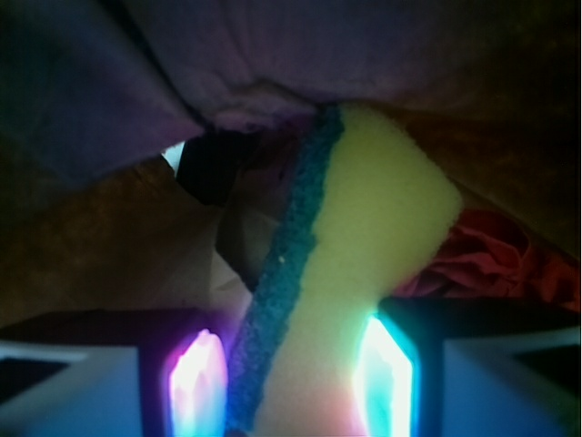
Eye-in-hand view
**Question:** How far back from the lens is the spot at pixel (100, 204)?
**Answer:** Approx. 81 millimeters.

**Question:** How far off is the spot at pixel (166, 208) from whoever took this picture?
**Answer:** Approx. 89 millimeters.

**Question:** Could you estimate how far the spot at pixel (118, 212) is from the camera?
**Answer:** Approx. 84 millimeters.

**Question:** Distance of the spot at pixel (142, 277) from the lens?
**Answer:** Approx. 84 millimeters.

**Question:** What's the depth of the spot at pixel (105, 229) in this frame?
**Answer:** Approx. 83 millimeters.

